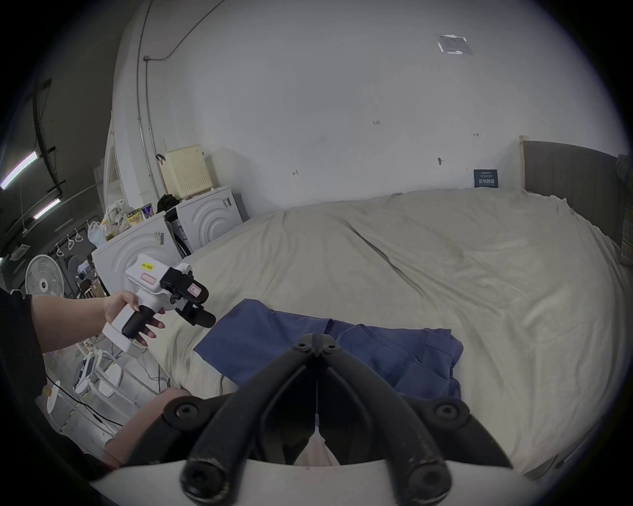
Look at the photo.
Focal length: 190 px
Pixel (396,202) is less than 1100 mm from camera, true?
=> Yes.
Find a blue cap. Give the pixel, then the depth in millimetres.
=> I can't find the blue cap in this picture.
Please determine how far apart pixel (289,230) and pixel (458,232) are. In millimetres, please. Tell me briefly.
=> That's roughly 659 mm.
